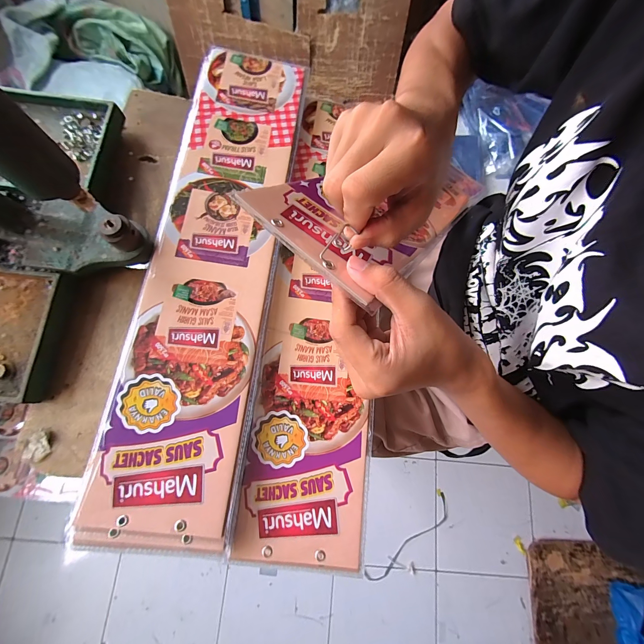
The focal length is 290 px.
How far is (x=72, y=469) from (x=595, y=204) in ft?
1.689

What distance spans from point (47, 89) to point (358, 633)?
1898 millimetres

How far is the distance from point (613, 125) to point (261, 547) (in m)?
0.431

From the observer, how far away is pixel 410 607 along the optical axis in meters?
0.886

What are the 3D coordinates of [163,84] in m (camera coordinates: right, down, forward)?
(-0.611, -0.919, 1.112)

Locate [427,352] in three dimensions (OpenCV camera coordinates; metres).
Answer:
(0.070, 0.020, 0.192)

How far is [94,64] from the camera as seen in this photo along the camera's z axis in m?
0.971

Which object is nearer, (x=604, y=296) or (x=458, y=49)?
(x=604, y=296)

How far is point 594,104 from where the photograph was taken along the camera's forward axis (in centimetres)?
21.0

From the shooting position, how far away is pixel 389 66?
1156mm

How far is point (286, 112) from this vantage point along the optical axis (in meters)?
0.386

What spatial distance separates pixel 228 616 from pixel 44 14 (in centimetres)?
202.1

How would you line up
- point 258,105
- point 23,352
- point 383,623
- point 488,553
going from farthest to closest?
point 488,553, point 383,623, point 258,105, point 23,352

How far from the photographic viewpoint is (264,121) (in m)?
0.380

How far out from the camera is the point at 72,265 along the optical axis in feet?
0.978

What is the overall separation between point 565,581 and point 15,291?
1.561 m

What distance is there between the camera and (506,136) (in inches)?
49.28

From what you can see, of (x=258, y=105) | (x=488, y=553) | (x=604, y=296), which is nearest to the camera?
(x=604, y=296)

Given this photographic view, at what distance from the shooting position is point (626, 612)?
93.4cm

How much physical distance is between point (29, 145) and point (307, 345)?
0.854 feet

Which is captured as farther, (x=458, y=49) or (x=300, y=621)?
(x=300, y=621)

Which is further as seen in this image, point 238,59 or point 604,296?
point 238,59

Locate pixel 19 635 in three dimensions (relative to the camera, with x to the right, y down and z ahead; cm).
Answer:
(-89.5, 92.9, 85.2)
